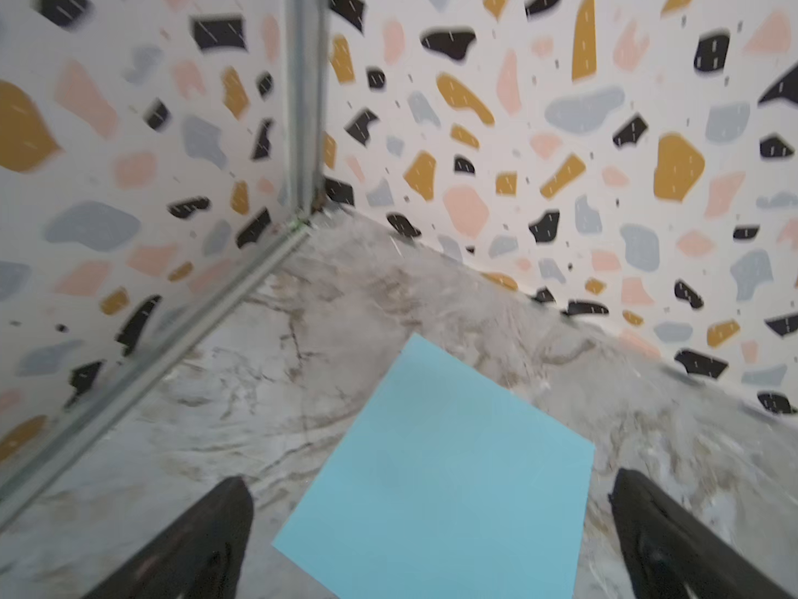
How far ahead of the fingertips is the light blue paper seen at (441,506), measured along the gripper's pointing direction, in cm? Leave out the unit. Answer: 11.8
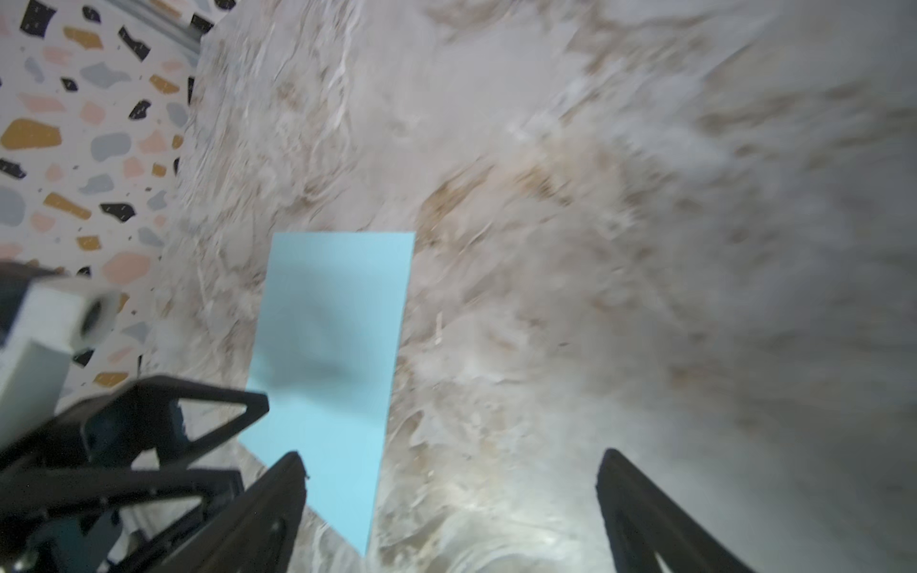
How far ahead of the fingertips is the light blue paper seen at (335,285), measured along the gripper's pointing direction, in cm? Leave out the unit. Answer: 16.8
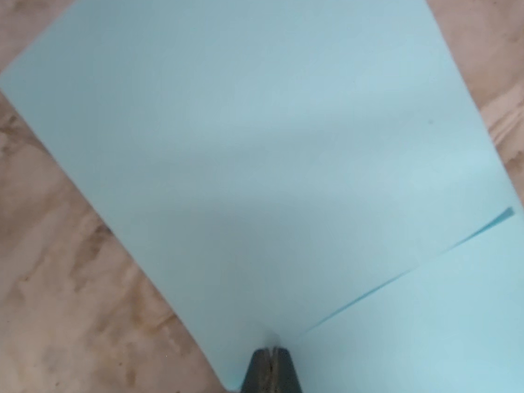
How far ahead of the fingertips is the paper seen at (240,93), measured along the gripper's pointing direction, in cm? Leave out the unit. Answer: 2.8
